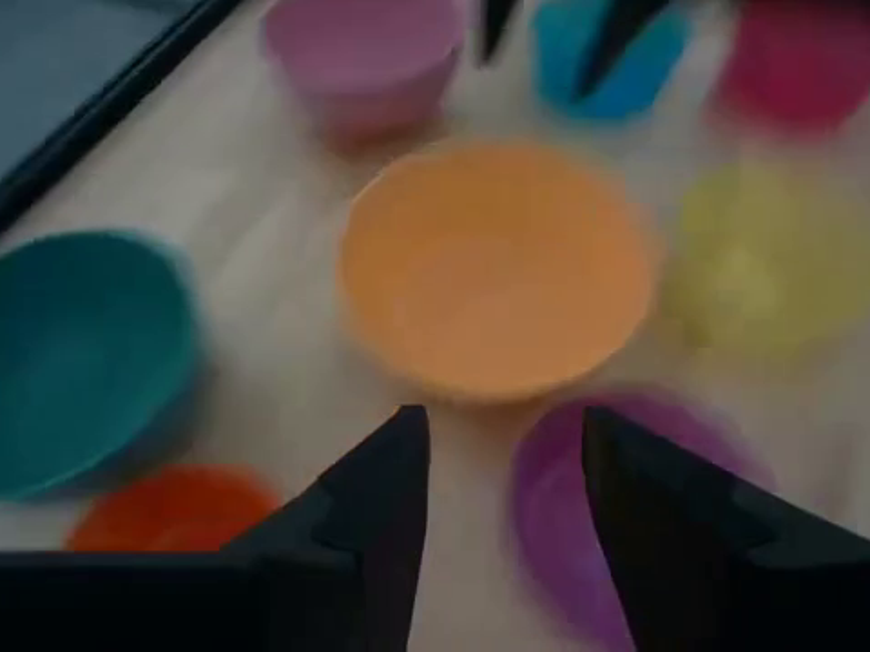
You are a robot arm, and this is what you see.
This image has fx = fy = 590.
Prompt: Check the distance from my fingertips to the orange bowl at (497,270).
Response: about 0.278 m

